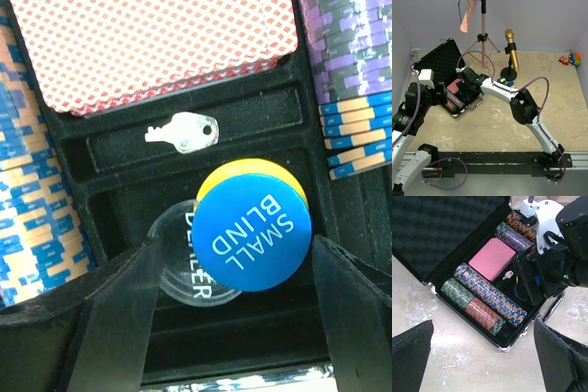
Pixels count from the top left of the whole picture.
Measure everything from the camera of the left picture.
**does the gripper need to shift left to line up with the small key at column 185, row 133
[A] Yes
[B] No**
A

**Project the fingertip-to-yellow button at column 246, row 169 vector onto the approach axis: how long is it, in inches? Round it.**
1in

